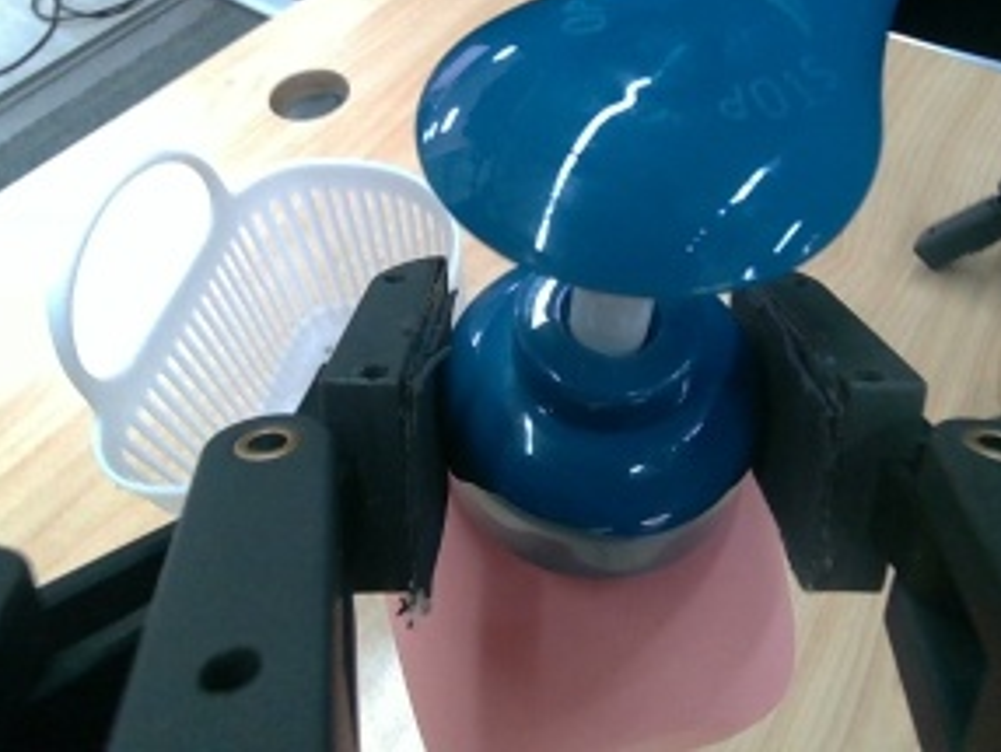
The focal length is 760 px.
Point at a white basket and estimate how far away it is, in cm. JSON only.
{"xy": [334, 218], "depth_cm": 30.3}
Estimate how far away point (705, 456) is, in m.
0.09
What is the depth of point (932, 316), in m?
0.35
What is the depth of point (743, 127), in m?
0.06
